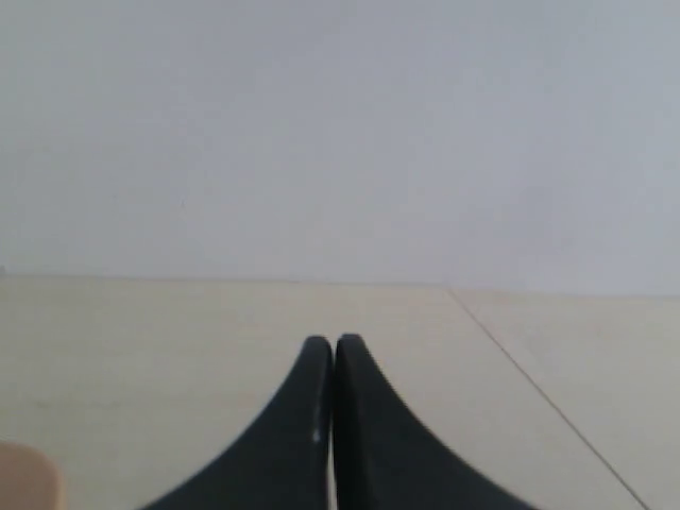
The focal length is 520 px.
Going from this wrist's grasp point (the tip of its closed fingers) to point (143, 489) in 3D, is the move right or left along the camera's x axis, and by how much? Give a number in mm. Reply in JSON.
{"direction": "left", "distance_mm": 138}

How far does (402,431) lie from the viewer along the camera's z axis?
0.078m

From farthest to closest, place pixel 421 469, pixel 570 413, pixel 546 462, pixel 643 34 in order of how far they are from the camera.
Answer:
pixel 643 34, pixel 570 413, pixel 546 462, pixel 421 469

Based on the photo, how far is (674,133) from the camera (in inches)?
28.97

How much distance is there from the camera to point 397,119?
25.88 inches

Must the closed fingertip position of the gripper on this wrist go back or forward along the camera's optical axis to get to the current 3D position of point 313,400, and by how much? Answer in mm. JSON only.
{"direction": "back", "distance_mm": 33}

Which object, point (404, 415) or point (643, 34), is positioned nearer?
point (404, 415)

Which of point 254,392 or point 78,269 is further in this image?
point 78,269

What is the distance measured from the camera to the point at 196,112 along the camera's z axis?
611mm

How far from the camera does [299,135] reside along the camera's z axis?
2.107ft

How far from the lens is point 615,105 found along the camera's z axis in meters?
0.703

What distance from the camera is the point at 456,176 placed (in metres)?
0.701

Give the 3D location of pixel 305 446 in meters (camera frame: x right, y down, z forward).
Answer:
(-0.005, 0.030, 0.073)

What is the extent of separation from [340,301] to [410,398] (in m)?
0.210

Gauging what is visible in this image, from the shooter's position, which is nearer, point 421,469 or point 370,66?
point 421,469

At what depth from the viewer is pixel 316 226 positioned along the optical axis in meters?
0.692

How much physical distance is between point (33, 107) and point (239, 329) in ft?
1.091

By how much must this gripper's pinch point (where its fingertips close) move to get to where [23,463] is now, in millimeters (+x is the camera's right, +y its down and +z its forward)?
(-212, 124, 237)

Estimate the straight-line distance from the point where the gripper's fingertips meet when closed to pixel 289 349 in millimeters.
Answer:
466

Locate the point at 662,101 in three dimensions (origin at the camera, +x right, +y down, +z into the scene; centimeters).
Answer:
(43.7, -17.9, 71.4)

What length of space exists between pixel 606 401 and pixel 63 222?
2.109 ft

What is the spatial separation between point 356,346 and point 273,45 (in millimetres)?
548

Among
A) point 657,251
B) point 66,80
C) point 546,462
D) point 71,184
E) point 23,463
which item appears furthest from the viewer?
point 657,251

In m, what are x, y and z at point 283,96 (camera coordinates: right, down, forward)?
(-0.065, -0.163, 0.621)

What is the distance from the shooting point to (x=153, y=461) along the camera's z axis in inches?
15.82

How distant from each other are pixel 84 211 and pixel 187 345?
0.711 feet

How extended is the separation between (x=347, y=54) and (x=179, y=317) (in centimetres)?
36.4
